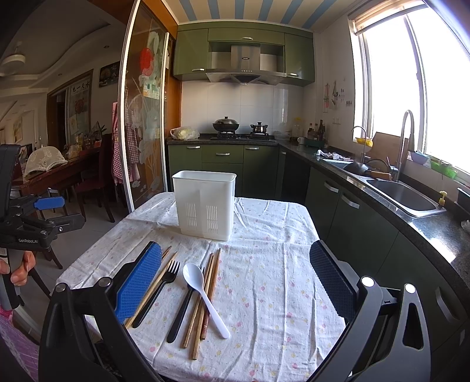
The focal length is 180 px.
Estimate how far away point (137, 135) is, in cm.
130.7
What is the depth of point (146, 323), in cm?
21.0
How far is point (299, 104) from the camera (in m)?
2.254
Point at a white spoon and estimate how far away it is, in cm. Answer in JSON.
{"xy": [204, 295], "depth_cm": 26.8}
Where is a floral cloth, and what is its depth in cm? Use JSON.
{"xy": [270, 264], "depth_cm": 36.2}
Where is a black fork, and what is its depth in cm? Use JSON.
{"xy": [157, 289], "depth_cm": 27.9}
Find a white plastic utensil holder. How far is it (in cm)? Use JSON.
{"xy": [205, 203], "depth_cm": 40.5}
